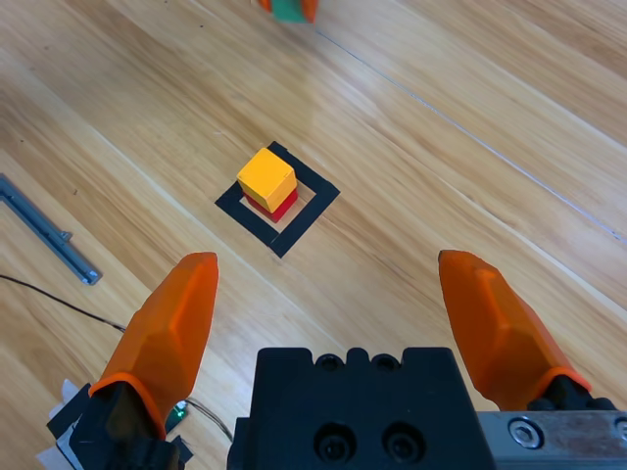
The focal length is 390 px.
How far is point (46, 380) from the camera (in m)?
0.40
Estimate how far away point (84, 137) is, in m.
0.47
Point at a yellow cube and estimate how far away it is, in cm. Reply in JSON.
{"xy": [266, 178], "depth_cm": 36.0}
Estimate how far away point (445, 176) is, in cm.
44.0
